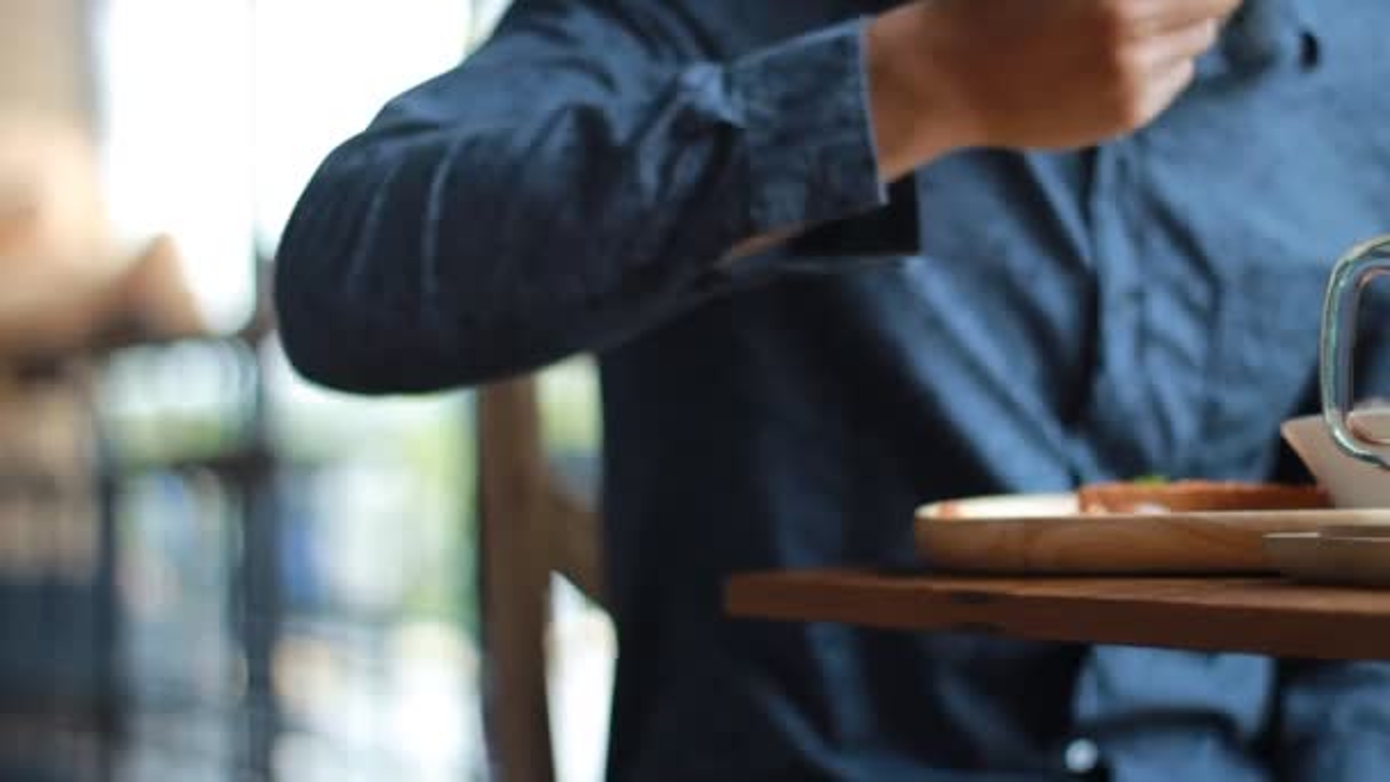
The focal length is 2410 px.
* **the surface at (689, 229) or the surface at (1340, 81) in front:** The surface at (689, 229).
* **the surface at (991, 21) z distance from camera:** 1.085 m.
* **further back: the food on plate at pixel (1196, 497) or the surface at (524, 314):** The surface at (524, 314).
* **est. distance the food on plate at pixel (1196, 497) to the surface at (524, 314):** 0.359 m.
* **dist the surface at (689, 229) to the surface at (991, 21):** 0.176 m.
